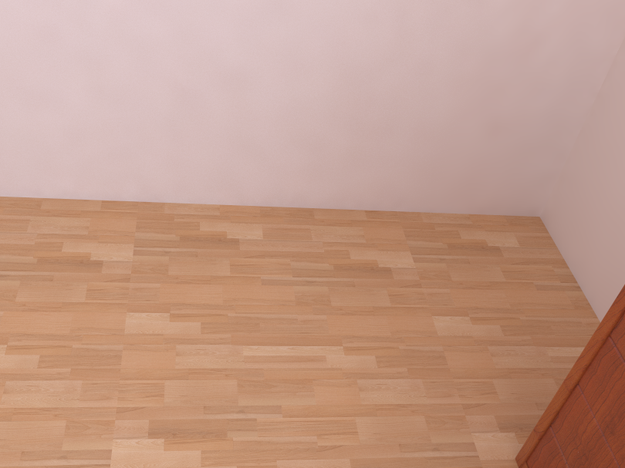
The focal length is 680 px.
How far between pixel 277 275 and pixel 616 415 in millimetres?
956

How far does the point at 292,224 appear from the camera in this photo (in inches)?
82.2

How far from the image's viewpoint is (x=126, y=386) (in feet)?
5.11

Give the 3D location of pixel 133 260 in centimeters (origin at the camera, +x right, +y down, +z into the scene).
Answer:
(-49, 7, 187)

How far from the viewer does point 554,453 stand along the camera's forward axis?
1.42 metres

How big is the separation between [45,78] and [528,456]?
1493mm

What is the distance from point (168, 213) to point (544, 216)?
1.22m

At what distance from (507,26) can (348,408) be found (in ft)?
3.53

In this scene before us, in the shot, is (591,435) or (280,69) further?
(280,69)

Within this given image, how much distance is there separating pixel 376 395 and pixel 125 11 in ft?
3.67

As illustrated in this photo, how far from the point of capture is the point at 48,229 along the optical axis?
1913 millimetres

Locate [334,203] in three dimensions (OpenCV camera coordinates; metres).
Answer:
(0.07, -0.09, 2.16)

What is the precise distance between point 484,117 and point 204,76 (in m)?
0.82

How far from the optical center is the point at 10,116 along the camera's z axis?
1823 millimetres

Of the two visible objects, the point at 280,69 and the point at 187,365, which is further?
the point at 280,69

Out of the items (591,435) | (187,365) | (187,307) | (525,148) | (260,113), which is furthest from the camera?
(525,148)

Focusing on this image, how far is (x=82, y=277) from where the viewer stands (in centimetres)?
179

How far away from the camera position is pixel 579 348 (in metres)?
1.87

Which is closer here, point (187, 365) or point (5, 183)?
point (187, 365)

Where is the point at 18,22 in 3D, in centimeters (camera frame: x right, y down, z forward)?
(-72, -52, 166)

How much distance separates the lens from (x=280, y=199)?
212 cm

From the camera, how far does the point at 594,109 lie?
2023mm

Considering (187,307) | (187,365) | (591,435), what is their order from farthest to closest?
(187,307)
(187,365)
(591,435)
